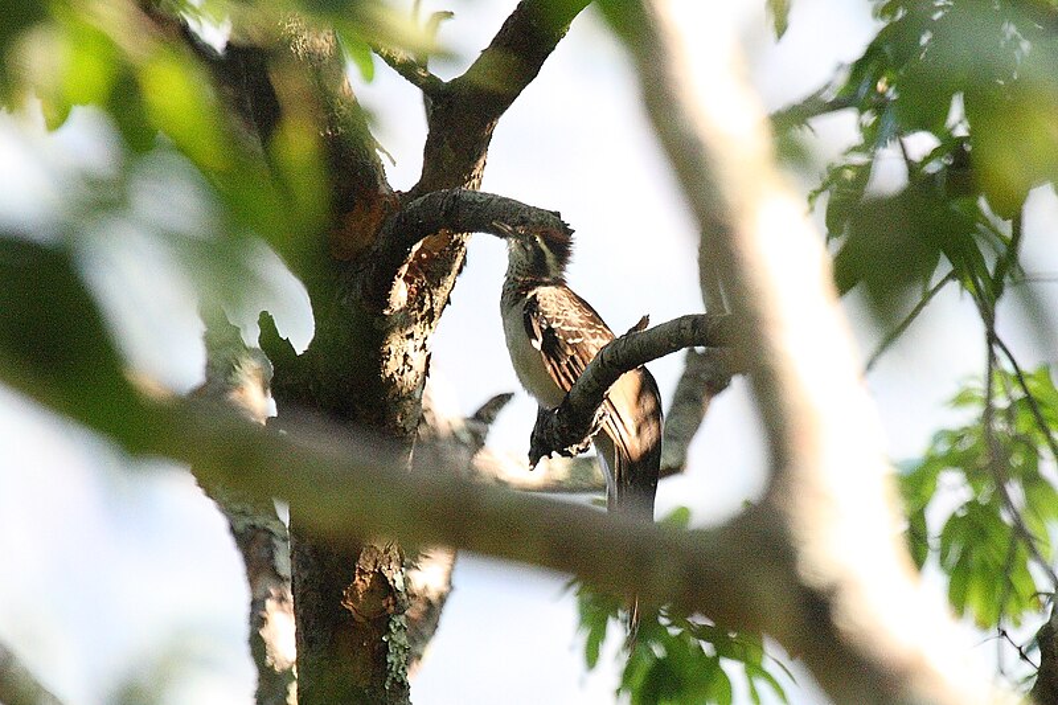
I'm curious how wide the bird is.
a) 3 inches
b) 2 inches
a
length the bird please
a) 8 inches
b) 13 inches
c) 21 inches
d) 5 inches
b
Depth-wise, which is further back, the diagonal branch at pixel (x=442, y=220) or the bird?
a) the bird
b) the diagonal branch
a
Tell me how far into the scene the tree branch at pixel (x=609, y=372) sits, measured from the camera.
a) 44 inches
b) 30 inches
a
